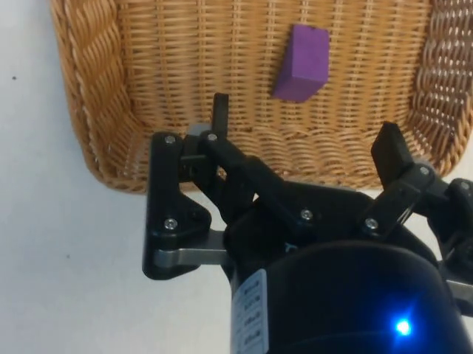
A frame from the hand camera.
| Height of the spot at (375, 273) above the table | 0.265 m. |
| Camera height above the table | 0.343 m. |
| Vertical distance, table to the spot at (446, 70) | 0.031 m. |
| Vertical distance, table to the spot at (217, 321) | 0.000 m. |
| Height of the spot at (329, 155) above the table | 0.034 m. |
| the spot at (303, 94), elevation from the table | 0.023 m. |
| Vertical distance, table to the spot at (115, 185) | 0.056 m. |
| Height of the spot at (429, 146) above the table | 0.041 m. |
